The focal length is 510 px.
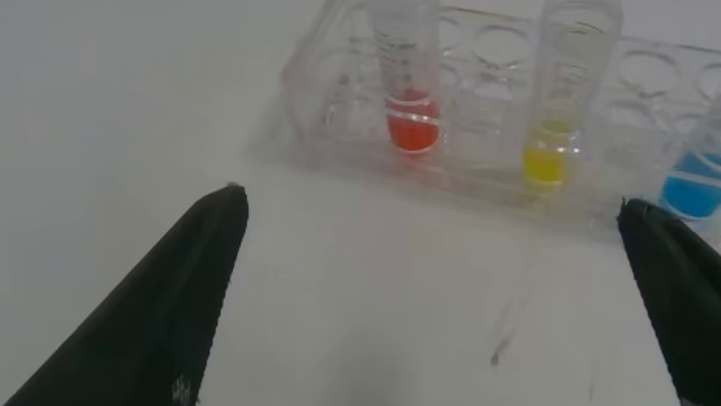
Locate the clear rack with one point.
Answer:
(482, 120)

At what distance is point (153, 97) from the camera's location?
0.385 m

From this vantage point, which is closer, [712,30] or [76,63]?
[712,30]

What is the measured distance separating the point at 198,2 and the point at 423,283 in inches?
12.56

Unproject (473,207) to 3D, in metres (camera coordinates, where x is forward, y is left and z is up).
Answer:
(0.293, -0.066, -0.003)

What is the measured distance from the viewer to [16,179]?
14.13 inches

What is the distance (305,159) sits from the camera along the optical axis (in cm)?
33.2

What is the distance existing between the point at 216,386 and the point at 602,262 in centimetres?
21.4

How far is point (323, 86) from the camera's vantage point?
36.9 centimetres

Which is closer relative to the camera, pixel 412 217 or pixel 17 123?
pixel 412 217

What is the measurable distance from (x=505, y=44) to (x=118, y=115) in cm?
28.5

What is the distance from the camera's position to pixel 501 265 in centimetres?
27.3

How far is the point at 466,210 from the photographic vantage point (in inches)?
11.53

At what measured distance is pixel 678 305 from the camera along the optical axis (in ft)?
0.299

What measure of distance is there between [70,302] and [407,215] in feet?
0.670

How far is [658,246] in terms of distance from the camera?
0.326ft

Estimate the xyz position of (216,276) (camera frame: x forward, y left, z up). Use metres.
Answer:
(0.104, 0.029, -0.015)

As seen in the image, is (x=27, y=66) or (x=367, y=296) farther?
(x=27, y=66)
